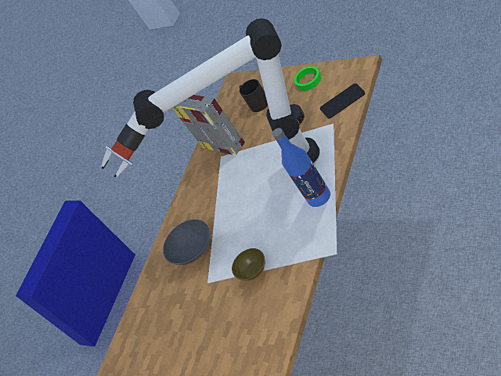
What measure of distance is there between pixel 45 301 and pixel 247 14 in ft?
7.41

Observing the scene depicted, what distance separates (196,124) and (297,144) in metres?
0.38

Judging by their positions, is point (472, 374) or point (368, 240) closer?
point (472, 374)

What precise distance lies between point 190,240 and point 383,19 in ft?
7.04

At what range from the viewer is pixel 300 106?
249.4cm

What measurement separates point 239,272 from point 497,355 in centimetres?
105.1

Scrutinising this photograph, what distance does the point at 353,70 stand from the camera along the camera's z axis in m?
2.53

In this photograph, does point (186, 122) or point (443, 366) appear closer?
point (186, 122)

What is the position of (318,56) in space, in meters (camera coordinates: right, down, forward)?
(0.367, -0.711, 4.080)

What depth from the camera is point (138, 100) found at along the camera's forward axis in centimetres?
219.6

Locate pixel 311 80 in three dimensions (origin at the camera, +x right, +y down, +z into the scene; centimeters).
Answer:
(21.2, -37.2, 259.9)

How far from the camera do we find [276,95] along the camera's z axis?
216.2 cm

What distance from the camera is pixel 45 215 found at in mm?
4323

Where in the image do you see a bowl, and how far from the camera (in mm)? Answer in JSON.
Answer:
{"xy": [248, 265], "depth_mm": 2209}

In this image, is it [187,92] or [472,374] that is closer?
[187,92]

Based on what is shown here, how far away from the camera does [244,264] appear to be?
221.0 centimetres

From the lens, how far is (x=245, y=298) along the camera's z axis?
2.15 meters

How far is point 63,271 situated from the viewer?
132.16 inches
